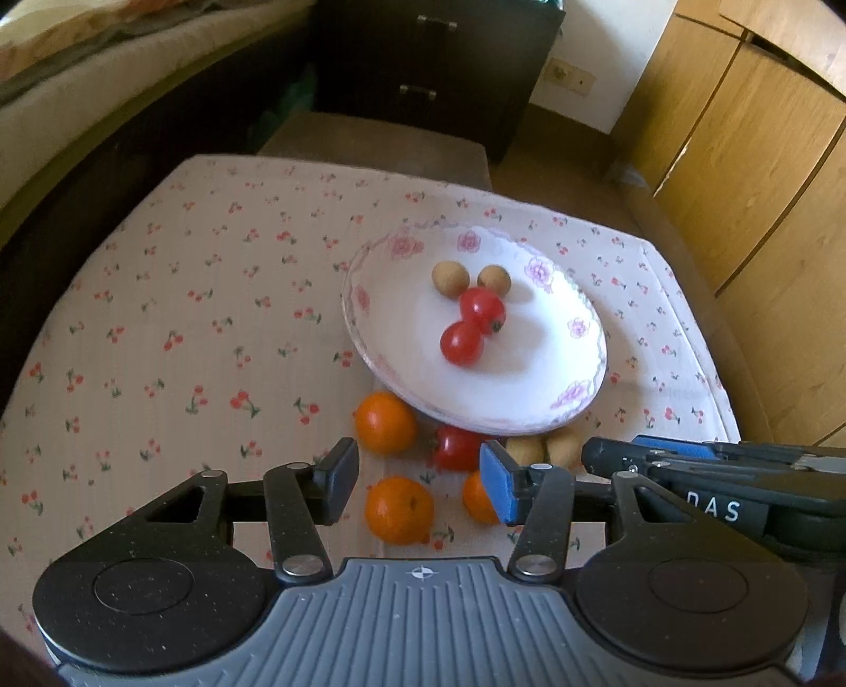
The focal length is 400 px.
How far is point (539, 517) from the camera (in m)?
0.07
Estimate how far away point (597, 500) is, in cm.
8.8
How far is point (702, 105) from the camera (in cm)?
70.1
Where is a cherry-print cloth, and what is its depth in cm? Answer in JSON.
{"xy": [198, 344], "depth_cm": 22.3}
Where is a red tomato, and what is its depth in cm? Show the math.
Position in the image: (483, 308)
Opposite edges: (462, 294), (503, 324)
Span in pixels = sqrt((503 - 462)^2 + (324 - 294)^2) = 51 px
Physical span ≈ 3.4 cm
Depth = focal length * physical span / span in pixels = 400 * 3.4 / 51 = 26.7 cm
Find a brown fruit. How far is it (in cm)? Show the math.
Position in the image: (450, 277)
Opposite edges: (437, 290), (462, 265)
Span in pixels = sqrt((462 - 437)^2 + (290 - 265)^2) = 35 px
Physical span ≈ 2.6 cm
Depth = focal length * physical span / span in pixels = 400 * 2.6 / 35 = 29.7 cm
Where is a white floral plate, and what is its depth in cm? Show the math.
Position in the image: (539, 373)
Opposite edges: (350, 266), (598, 390)
Span in pixels = sqrt((598 - 350)^2 + (390 - 266)^2) = 277 px
Physical span ≈ 17.8 cm
Depth = focal length * physical span / span in pixels = 400 * 17.8 / 277 = 25.7 cm
